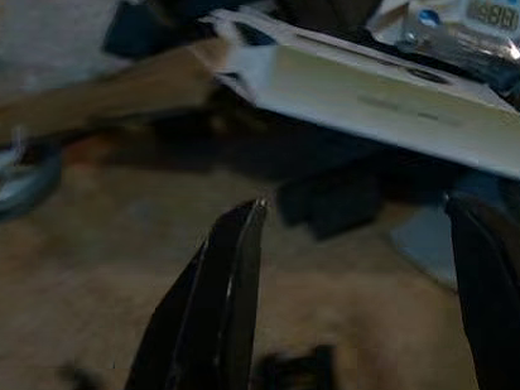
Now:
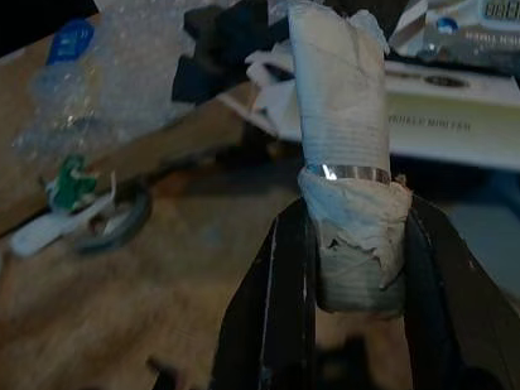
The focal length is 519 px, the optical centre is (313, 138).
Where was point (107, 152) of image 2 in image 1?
[12, 100]
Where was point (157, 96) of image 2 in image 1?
[83, 43]
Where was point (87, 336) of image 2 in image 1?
out of view
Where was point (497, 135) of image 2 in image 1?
[489, 139]
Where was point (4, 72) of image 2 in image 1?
out of view
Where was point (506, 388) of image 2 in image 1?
on the gripper
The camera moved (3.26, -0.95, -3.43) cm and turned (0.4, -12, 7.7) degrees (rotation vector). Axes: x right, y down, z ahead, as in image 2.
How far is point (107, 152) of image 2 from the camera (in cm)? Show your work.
In image 1: (12, 100)
Lens distortion: small
Corrected for the turn = (12, 100) rotated by (-0.4, 12, -7.7) degrees = (141, 137)
Shift in x = 141 - 107 = 34 px
Pixels from centre = 141 - 313 = -172 px
Depth = (focal length * move right - pixels from centre * move ahead) / shift = (519 * 3.26 - (-172) * (-3.43)) / 34 = (1691.94 - 589.96) / 34 = 1101.98 / 34 = 32.4 cm
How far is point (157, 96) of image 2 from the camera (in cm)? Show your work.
In image 1: (83, 43)
Lens distortion: small
Corrected for the turn = (83, 43) rotated by (-0.4, 12, -7.7) degrees = (194, 76)
Shift in x = 194 - 157 = 37 px
Pixels from centre = 194 - 313 = -119 px
Depth = (focal length * move right - pixels from centre * move ahead) / shift = (519 * 3.26 - (-119) * (-3.43)) / 37 = (1691.94 - 408.17) / 37 = 1283.77 / 37 = 34.7 cm
